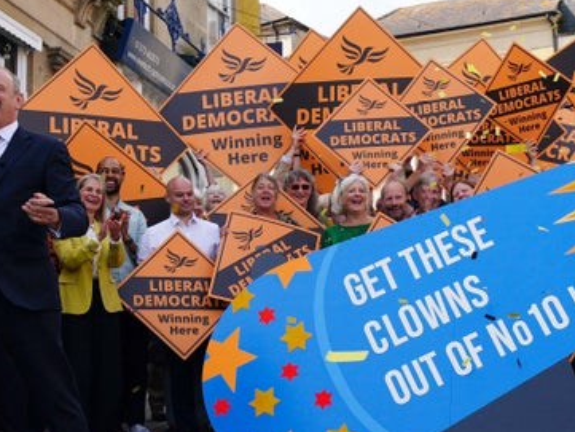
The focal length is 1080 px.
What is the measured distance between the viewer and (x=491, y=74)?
10.8 meters

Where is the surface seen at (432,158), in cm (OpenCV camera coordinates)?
(122, -48, 928)

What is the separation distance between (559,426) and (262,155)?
442 centimetres

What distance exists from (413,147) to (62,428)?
484 cm

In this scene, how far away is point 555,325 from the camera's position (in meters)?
5.44

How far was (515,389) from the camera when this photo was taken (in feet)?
17.8

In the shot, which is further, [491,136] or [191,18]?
[191,18]

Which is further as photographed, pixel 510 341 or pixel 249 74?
pixel 249 74

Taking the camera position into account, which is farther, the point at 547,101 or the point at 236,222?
the point at 547,101

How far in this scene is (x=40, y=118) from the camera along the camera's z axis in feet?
28.6

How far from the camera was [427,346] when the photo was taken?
552 centimetres

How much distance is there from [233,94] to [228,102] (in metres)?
0.08

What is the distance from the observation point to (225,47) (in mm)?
9361

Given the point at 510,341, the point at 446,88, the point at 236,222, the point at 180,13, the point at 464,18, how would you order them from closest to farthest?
the point at 510,341 < the point at 236,222 < the point at 446,88 < the point at 180,13 < the point at 464,18

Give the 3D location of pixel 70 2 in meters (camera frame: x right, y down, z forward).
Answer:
(-3.18, -3.14, 15.73)

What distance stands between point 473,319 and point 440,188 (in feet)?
11.1

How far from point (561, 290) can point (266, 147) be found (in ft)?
13.5

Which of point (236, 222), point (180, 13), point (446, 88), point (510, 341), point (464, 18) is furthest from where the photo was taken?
point (464, 18)

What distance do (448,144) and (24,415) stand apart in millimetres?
4302

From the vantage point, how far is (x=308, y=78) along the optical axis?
30.6 feet

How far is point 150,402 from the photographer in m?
9.54

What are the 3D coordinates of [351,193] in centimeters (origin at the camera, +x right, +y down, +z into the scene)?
(45, -16, 777)

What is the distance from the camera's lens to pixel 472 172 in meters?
10.4
